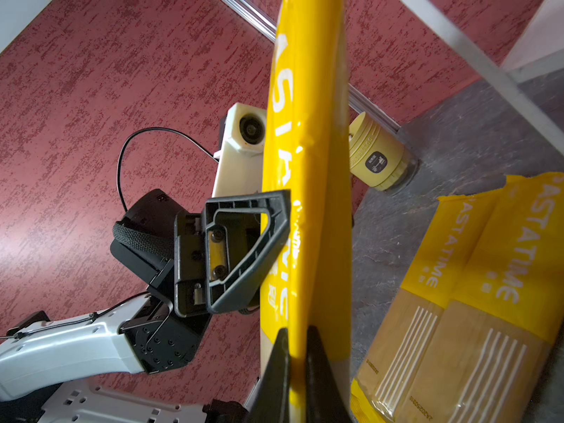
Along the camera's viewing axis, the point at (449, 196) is 37cm out.
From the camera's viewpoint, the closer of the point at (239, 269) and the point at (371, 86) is the point at (239, 269).
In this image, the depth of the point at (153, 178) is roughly 64cm.
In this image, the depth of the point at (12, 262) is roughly 58cm.
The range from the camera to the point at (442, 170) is 42cm.
